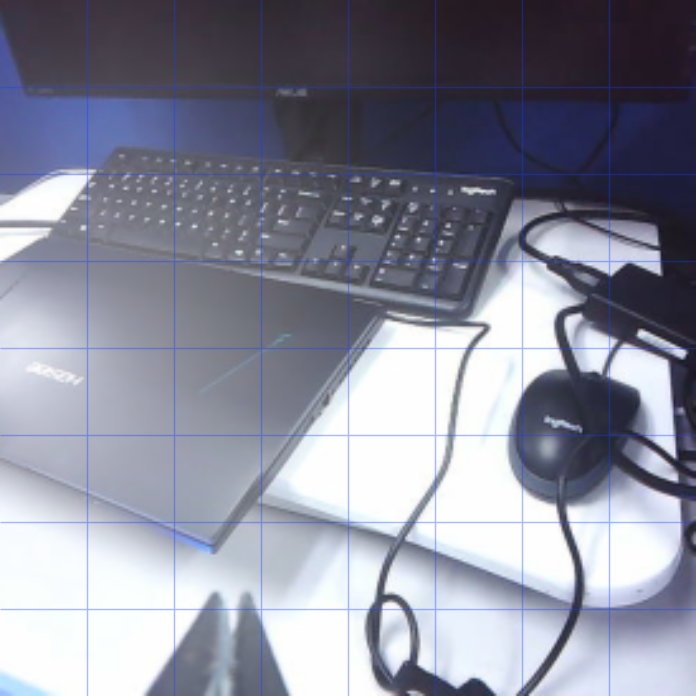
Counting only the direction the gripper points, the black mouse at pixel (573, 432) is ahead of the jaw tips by 22.0 cm.
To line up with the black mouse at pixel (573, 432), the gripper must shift right.
